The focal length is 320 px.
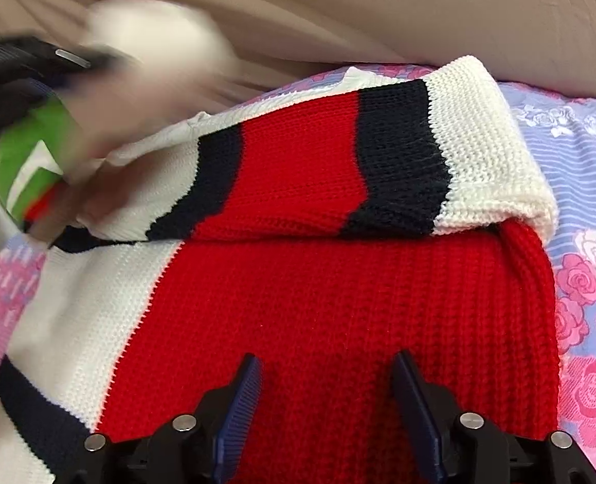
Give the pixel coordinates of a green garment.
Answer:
(38,156)

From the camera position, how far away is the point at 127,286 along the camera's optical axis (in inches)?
7.90

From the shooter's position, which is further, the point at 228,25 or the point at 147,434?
the point at 228,25

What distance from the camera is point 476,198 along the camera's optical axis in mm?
135

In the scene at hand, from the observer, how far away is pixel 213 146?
27.8 centimetres

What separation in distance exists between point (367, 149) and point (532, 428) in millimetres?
182

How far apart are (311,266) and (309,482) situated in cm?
9.8

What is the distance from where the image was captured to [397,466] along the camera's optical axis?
0.084 metres

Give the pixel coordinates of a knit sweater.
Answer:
(326,307)

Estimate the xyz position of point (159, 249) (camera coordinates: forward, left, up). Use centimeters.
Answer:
(21.6, 10.1, -0.3)

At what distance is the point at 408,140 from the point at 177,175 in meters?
0.197

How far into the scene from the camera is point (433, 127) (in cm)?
19.1

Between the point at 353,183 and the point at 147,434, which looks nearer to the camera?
the point at 147,434

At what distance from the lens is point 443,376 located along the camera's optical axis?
99 mm

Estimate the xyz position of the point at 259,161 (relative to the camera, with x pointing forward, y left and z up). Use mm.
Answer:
(236, 30, 61)

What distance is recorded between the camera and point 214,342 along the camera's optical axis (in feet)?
0.476

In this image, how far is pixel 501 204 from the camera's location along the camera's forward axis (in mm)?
126

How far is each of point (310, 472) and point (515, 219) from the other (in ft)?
0.463
